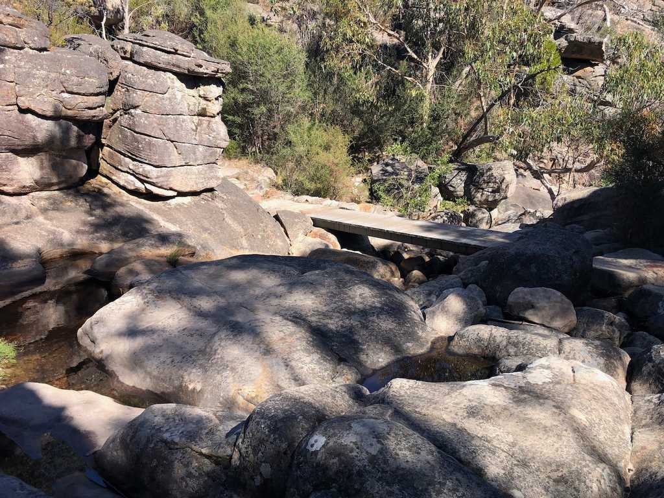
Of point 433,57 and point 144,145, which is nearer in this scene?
point 144,145

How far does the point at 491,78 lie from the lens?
1406 cm

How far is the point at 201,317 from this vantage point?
5832mm

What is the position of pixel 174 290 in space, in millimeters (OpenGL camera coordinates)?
(-1852, -485, -6391)

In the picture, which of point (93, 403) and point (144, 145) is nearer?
point (93, 403)

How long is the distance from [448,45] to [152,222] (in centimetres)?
1209

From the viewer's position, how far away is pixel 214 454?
330 cm

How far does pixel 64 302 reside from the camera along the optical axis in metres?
7.37

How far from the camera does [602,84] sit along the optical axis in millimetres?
17219

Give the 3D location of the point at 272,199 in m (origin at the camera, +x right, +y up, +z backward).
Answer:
(-1.56, 1.29, -14.11)

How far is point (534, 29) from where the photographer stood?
45.3ft

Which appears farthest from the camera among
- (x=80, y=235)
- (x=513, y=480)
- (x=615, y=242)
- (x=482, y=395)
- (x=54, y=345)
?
(x=615, y=242)

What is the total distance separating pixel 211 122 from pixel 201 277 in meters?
4.67

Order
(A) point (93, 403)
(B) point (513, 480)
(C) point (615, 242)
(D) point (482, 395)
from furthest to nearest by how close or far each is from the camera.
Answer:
(C) point (615, 242)
(A) point (93, 403)
(D) point (482, 395)
(B) point (513, 480)

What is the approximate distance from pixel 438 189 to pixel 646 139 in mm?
7796

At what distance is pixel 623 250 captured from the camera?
969 centimetres

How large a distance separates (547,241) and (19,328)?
23.0ft

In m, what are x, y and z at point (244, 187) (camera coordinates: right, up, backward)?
(-2.37, 1.68, -14.75)

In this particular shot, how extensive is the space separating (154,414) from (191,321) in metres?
2.02

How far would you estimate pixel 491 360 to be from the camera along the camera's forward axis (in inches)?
216

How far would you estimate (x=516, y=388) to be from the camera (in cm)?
379

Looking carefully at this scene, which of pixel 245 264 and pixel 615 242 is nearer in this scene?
pixel 245 264

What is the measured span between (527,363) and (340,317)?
84.1 inches
